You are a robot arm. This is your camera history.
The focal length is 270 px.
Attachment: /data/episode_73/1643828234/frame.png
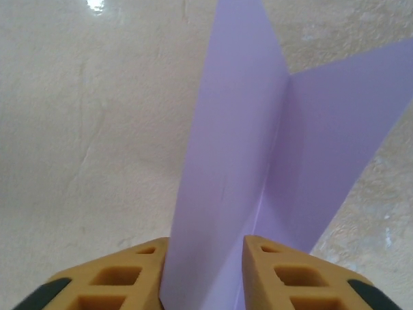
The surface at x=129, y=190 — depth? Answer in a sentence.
The depth is 165 mm.

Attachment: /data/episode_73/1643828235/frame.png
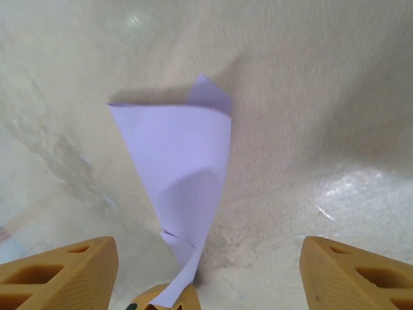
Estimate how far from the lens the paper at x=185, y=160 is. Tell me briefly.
149 mm from the camera.

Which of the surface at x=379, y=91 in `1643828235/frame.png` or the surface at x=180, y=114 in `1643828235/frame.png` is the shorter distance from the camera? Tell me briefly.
The surface at x=379, y=91 in `1643828235/frame.png`, by the look of it.

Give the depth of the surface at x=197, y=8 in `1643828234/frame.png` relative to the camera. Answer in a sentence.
I'd say 165 mm.

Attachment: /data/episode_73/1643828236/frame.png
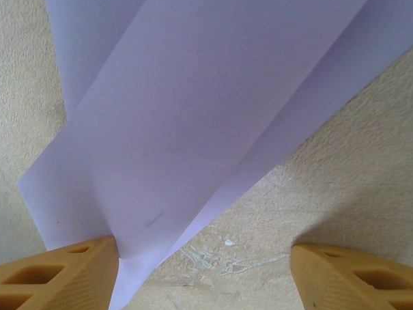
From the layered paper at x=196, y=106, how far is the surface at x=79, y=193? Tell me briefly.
Around 53 mm.

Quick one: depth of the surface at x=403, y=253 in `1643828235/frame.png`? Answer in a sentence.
It's 110 mm away.

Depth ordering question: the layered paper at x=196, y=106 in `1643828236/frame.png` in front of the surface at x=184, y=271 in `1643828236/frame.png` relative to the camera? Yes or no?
yes

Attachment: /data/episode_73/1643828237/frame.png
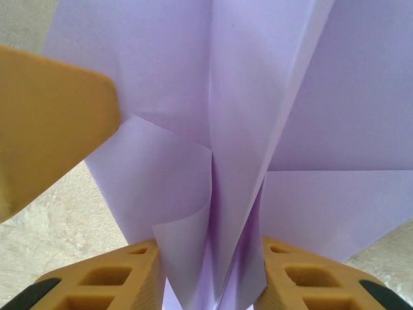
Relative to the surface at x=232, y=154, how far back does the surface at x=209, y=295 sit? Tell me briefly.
Just about 20 mm.

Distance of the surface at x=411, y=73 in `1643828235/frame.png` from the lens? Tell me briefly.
Estimated at 76 mm.

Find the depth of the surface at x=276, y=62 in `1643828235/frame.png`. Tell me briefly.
About 94 mm from the camera.

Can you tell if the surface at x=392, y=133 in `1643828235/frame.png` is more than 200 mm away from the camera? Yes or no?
no

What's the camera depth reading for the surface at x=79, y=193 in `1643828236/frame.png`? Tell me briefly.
Roughly 89 mm.

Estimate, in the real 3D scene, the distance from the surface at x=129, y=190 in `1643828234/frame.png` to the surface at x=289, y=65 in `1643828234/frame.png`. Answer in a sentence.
That's roughly 122 mm.

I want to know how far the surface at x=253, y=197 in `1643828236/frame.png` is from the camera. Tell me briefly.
81 mm.

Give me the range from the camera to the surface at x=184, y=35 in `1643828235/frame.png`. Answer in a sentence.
It's about 107 mm away.

